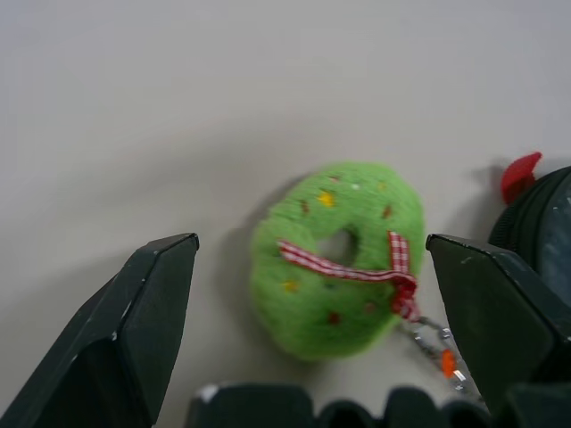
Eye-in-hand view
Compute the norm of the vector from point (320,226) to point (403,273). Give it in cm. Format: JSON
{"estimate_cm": 3.2}
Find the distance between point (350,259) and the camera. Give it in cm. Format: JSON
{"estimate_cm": 12.8}
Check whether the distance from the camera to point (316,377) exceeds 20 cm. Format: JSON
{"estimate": false}
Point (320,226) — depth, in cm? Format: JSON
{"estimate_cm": 12.6}
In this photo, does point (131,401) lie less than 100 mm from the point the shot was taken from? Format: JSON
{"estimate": true}
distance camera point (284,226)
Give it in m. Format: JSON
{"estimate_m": 0.123}
